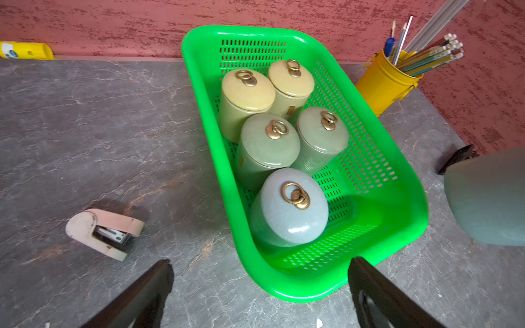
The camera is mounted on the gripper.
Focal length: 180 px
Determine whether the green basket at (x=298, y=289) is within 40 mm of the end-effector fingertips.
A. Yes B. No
B. No
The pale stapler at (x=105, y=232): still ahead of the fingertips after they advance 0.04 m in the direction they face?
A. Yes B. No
A. Yes
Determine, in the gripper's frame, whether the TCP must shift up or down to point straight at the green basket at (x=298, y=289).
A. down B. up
A. down
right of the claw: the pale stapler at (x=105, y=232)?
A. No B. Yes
A. No
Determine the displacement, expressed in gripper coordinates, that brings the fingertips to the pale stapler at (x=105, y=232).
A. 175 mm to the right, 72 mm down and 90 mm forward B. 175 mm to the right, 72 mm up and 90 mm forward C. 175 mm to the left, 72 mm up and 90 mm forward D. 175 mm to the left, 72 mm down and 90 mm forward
D. 175 mm to the left, 72 mm down and 90 mm forward
